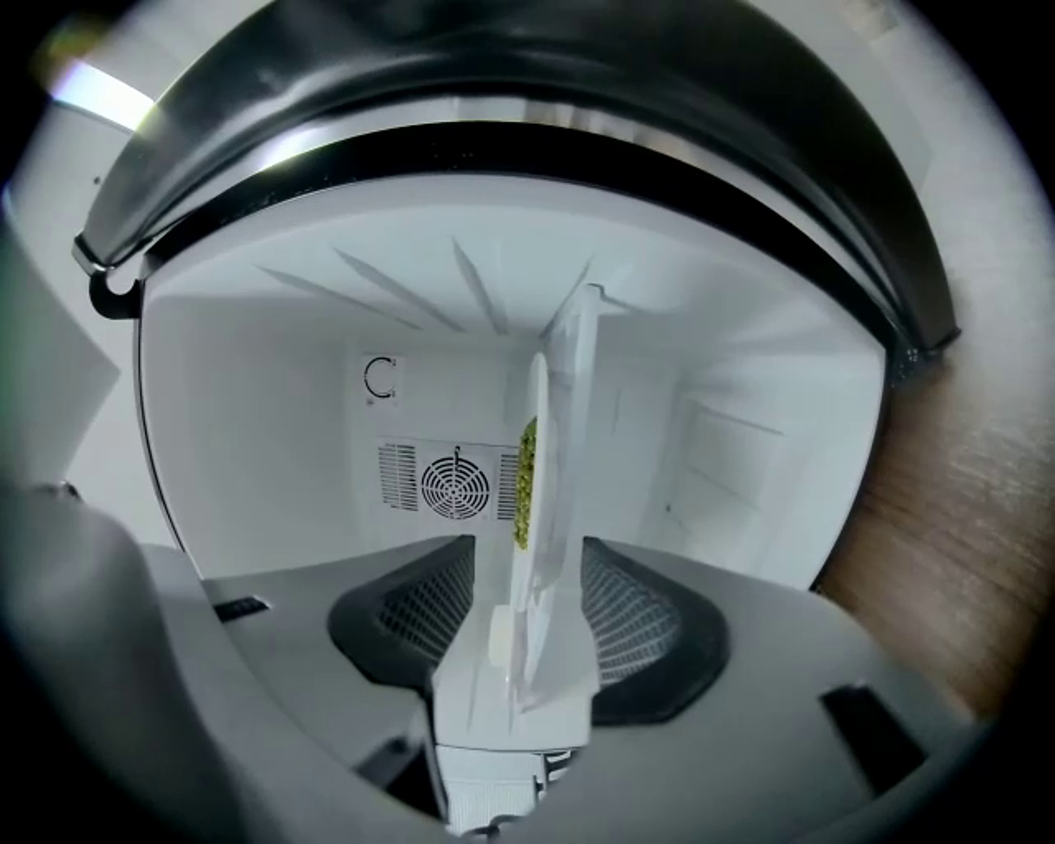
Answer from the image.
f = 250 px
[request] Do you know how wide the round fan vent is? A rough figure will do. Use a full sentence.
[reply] A gripper closing on the round fan vent needs an opening of about 8 centimeters.
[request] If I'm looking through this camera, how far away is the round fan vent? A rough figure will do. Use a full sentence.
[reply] The camera sees the round fan vent at a depth of 28 centimeters.
